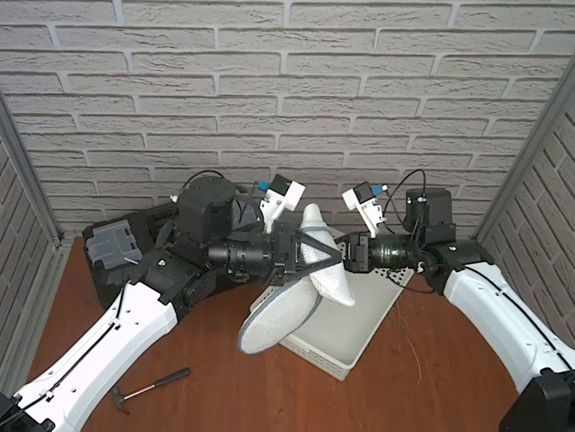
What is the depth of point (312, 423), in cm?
90.1
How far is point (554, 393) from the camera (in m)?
0.455
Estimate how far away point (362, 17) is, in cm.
83.6
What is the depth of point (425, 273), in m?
0.636
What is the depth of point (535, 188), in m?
1.047
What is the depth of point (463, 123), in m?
1.010
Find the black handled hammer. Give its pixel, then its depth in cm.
(118, 395), 92.7 cm
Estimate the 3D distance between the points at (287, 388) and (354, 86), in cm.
65.4
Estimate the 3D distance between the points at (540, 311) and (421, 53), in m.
0.630
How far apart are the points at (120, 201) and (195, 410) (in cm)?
59.1
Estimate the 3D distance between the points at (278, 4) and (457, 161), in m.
0.569
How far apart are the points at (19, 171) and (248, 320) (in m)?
0.762
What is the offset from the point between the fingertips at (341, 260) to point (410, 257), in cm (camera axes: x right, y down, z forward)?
11.5, -0.8, 5.9
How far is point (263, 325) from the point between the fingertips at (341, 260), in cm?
14.5
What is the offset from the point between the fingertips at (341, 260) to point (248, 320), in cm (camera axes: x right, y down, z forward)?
-12.7, 8.4, 3.1
